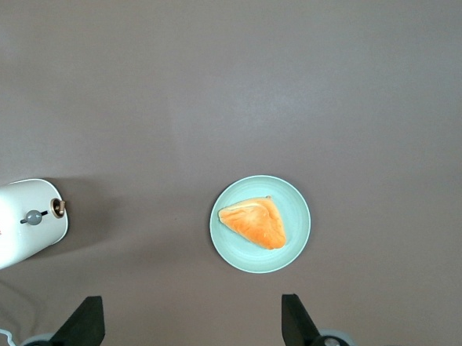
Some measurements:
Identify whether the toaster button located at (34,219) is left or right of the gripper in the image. left
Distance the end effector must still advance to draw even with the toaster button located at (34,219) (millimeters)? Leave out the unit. 311
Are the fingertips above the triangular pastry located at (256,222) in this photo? no
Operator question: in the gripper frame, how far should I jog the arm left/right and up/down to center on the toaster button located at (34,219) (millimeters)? left by 273, down by 34
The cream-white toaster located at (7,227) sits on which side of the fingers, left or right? left
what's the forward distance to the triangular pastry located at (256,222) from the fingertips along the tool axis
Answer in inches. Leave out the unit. 16.2
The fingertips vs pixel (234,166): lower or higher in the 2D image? lower
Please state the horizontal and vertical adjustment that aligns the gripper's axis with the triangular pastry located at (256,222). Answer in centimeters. right by 8.6, down by 6.3
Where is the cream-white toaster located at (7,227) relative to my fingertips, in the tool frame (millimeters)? left by 305, down by 43, forward by 293
